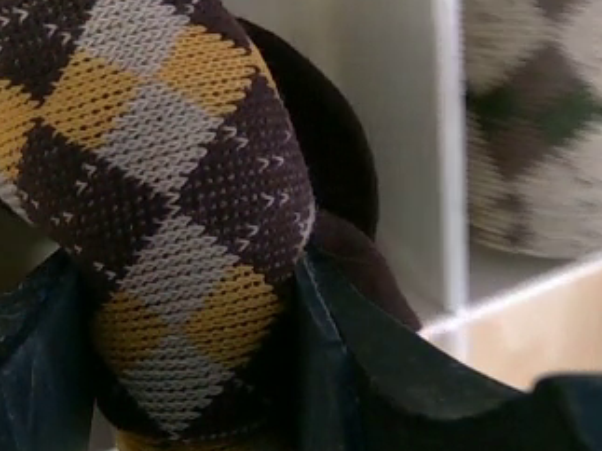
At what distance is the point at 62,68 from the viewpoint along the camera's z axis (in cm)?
10.3

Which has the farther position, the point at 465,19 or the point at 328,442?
the point at 465,19

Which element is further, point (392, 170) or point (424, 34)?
point (392, 170)

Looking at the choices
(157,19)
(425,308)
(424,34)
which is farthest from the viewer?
(425,308)

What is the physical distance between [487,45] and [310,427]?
111mm

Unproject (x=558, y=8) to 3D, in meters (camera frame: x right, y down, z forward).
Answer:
(0.057, -0.049, 0.167)

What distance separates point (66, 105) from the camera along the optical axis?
104 millimetres

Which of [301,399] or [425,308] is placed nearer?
[301,399]

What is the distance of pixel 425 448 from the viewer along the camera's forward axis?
4.7cm

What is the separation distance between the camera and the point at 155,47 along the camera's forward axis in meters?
0.105

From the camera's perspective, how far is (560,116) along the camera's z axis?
0.174 m

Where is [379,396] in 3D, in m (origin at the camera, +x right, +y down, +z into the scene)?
(0.007, 0.016, 0.071)

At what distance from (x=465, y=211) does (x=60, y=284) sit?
0.117 meters

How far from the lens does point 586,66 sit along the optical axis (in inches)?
6.74

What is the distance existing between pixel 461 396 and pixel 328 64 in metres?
0.139

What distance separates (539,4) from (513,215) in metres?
0.051

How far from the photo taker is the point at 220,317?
0.369 feet

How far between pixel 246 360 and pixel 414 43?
8.8cm

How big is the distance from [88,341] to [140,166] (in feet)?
0.110

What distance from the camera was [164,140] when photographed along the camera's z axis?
0.106 m

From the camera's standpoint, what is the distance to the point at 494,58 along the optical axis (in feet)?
0.578

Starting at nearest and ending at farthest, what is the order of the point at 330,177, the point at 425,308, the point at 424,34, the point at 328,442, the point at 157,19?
1. the point at 328,442
2. the point at 157,19
3. the point at 330,177
4. the point at 424,34
5. the point at 425,308

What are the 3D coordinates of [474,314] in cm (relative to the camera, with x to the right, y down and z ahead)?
(4.2, 2.2, 19.0)
